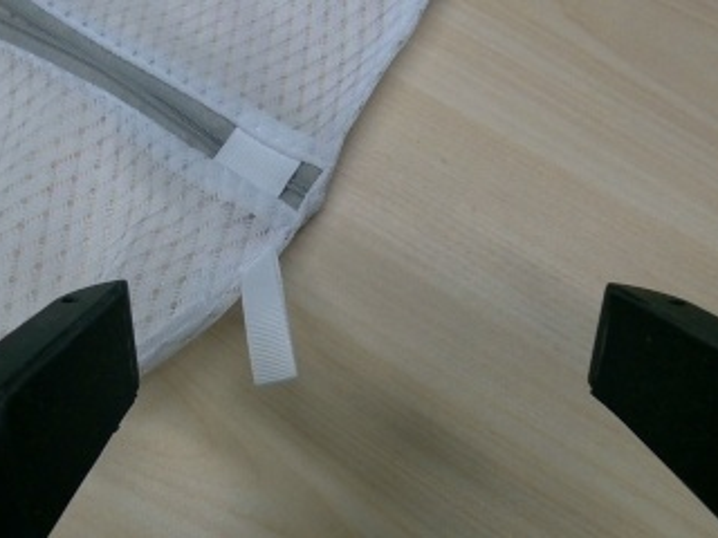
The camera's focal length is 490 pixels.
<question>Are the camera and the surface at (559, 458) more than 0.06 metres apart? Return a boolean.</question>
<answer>True</answer>
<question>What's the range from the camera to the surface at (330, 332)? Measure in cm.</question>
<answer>The depth is 14.2 centimetres.</answer>
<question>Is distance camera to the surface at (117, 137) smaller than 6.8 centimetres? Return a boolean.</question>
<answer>False</answer>
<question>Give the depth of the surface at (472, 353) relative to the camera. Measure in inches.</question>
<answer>The camera is 5.7 inches from the surface at (472, 353).</answer>
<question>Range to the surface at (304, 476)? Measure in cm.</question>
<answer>Maybe 13.2 centimetres.</answer>
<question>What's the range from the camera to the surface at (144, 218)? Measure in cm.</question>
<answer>The surface at (144, 218) sits about 14.1 centimetres away.</answer>
